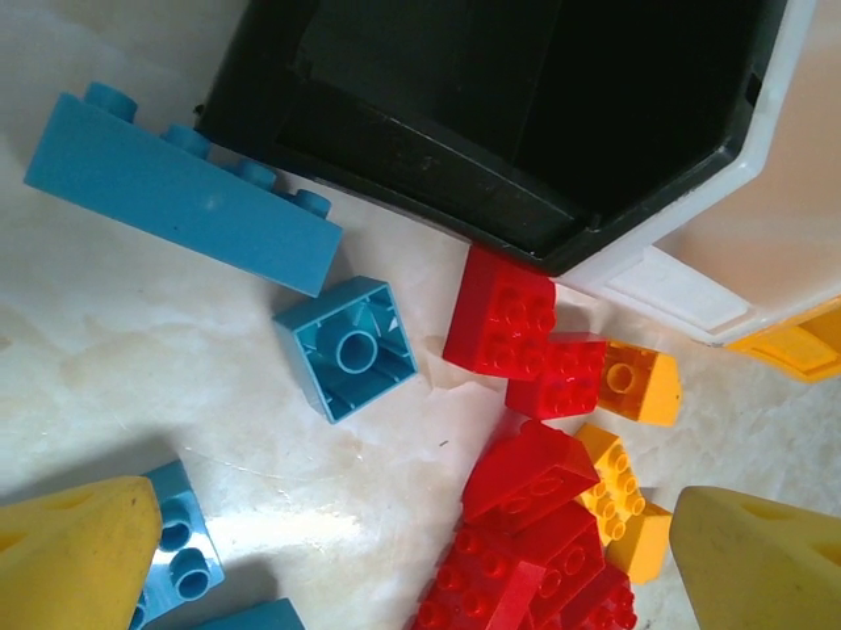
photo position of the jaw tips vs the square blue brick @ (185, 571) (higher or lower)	Higher.
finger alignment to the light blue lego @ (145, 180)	2.2in to the left and 2.0in up.
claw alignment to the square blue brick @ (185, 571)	2.4in to the left and 1.8in down.
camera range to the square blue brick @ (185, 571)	5.3in.
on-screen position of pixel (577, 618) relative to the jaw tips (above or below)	Below.
